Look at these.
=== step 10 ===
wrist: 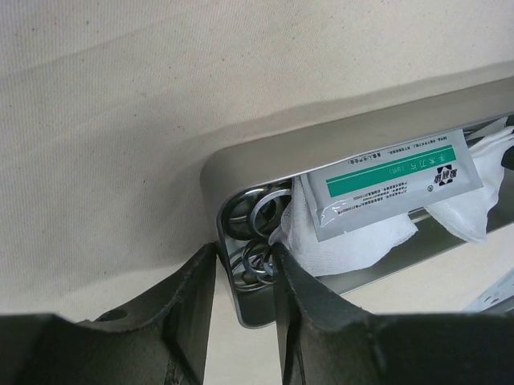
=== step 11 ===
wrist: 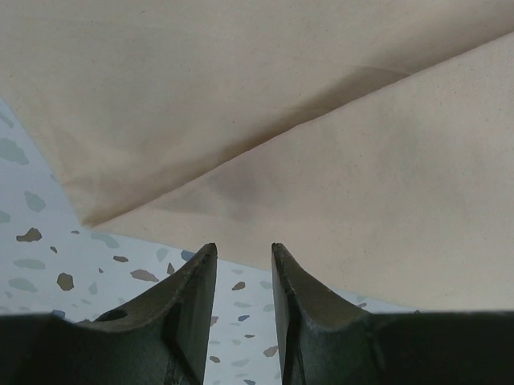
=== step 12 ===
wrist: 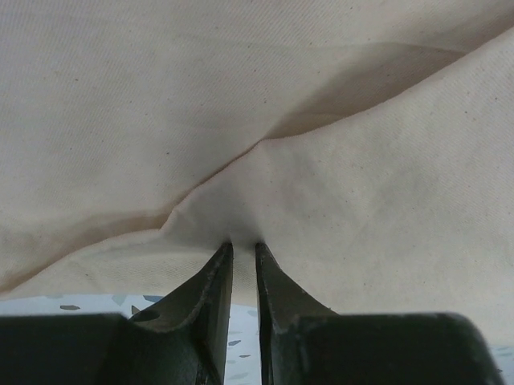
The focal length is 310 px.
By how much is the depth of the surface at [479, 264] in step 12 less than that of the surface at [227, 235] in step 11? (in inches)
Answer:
2.4
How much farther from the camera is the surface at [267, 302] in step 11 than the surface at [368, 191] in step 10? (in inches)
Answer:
4.8
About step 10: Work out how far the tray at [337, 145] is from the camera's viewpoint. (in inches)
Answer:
4.9
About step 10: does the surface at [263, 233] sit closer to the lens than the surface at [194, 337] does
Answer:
nope
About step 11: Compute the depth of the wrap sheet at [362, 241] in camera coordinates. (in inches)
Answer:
8.6
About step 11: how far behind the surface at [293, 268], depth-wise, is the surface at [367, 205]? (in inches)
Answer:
3.7
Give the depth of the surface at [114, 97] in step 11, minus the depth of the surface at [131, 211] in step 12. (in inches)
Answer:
1.2
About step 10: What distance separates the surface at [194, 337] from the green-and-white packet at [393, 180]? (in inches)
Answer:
4.1
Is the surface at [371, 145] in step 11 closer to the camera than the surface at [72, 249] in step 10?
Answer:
nope
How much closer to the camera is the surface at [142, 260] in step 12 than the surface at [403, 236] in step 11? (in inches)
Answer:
2.6
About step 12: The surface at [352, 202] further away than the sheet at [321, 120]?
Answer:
yep
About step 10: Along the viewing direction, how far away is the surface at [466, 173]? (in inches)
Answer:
5.9
